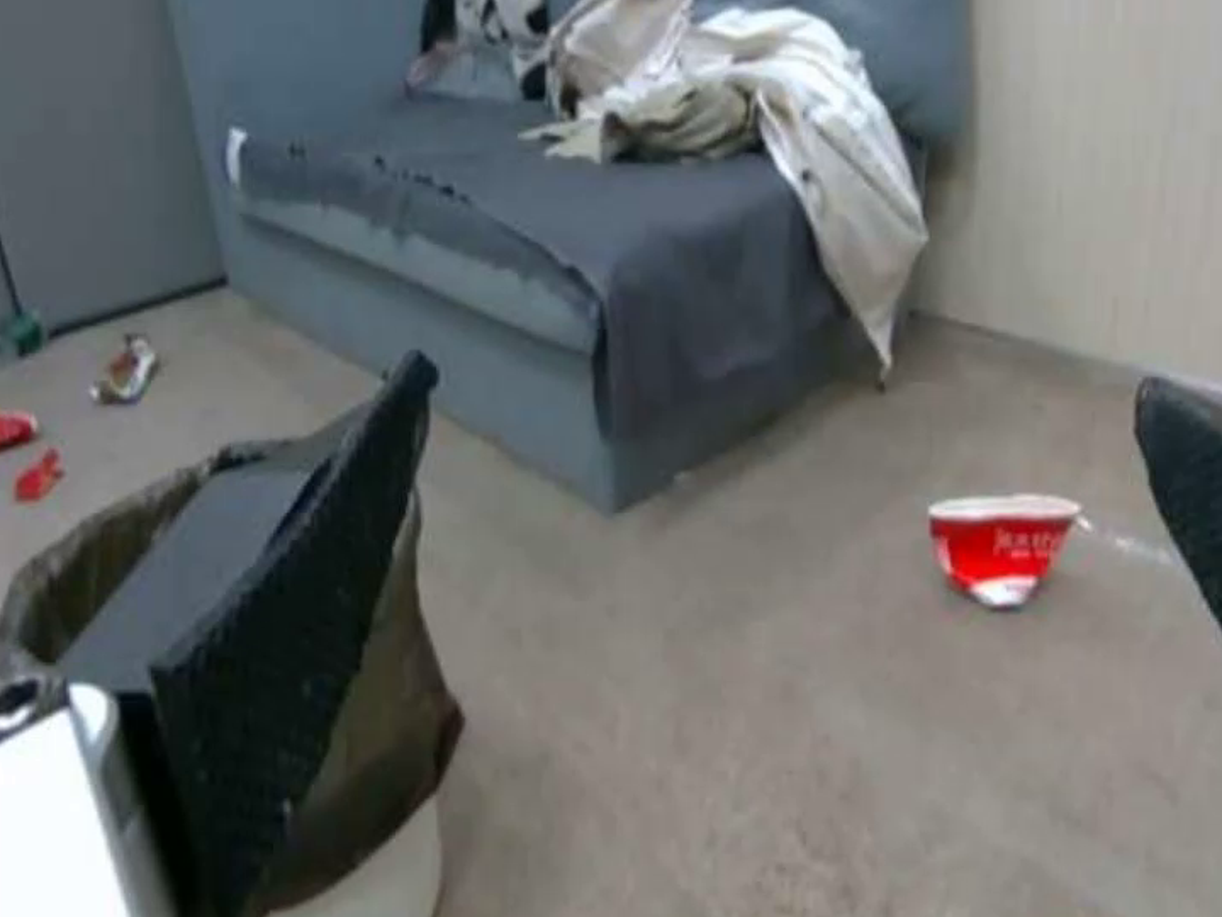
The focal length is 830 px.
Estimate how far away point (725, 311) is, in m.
1.067
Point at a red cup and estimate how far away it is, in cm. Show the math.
Location: (995, 542)
Endpoints: (938, 556), (1060, 549)
Apparent size = √((1060 − 938)² + (556 − 549)²) = 122 px
Real size ≈ 12.6 cm
Depth = focal length × real size / apparent size = 830 × 12.6 / 122 = 85.7 cm
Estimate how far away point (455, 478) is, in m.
1.178
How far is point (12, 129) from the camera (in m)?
1.613
